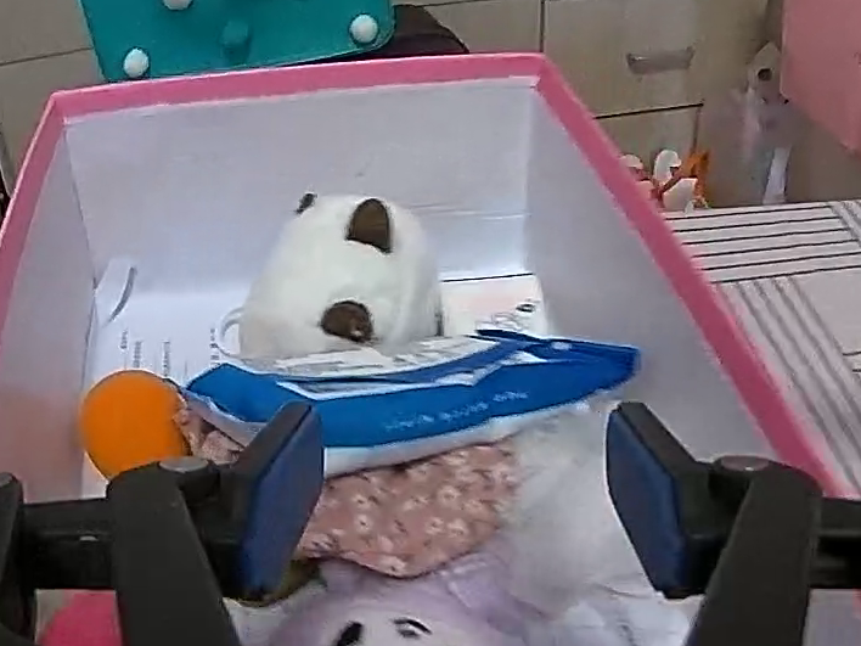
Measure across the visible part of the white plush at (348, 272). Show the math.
Actual size ≈ 6.7 cm
Endpoints: (255, 280), (435, 266)
Apparent size = √((435 − 255)² + (280 − 266)²) = 181 px
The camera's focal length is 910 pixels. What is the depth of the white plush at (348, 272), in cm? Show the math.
Distance = focal length × actual size ÷ apparent size = 910 × 6.7 ÷ 181 = 33.7 cm
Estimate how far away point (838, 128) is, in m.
0.965
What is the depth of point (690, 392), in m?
0.257
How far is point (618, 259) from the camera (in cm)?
30.6
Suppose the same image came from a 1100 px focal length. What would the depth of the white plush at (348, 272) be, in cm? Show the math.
Distance = focal length × actual size ÷ apparent size = 1100 × 6.7 ÷ 181 = 40.7 cm
